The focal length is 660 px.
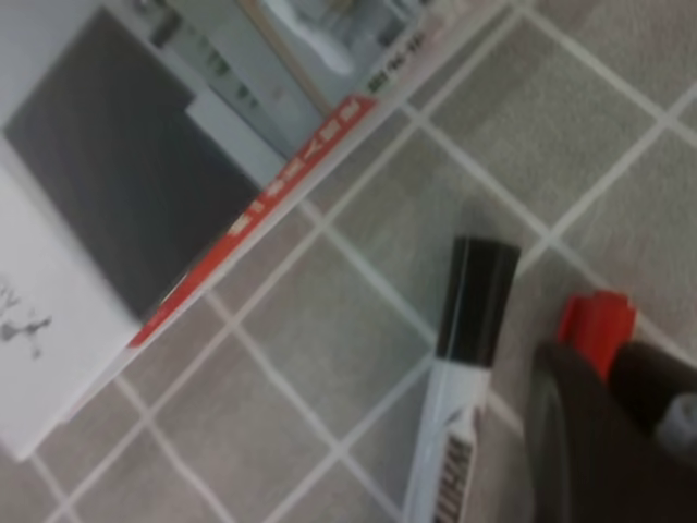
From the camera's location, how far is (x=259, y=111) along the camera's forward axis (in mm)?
175

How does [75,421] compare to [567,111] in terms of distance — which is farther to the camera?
[75,421]

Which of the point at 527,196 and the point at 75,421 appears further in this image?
the point at 75,421

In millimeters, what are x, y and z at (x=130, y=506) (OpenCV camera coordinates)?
(-62, 67, 200)

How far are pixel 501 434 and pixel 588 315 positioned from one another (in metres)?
0.038

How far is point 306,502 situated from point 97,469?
68mm

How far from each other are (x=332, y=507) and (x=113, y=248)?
0.307ft

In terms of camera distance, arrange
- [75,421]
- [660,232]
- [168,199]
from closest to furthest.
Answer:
1. [660,232]
2. [168,199]
3. [75,421]

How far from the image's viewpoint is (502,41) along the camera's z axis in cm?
17.5

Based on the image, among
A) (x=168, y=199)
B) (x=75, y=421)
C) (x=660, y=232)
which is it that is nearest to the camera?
(x=660, y=232)

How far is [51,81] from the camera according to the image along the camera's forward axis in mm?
197

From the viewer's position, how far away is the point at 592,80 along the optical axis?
0.549ft

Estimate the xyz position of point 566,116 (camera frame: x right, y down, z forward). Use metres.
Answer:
(0.058, -0.042, 0.169)

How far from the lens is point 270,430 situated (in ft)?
0.616

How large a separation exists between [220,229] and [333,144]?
3.9cm

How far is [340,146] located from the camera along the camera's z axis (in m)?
0.185

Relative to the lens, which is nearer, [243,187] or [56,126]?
[243,187]

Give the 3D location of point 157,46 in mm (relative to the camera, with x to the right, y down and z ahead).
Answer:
(-50, -65, 186)

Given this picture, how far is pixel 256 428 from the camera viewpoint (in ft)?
0.621

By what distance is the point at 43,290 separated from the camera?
19.4cm

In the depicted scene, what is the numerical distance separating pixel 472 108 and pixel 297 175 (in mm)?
50

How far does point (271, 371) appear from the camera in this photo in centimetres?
18.9

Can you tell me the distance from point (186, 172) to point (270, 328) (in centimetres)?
4.9
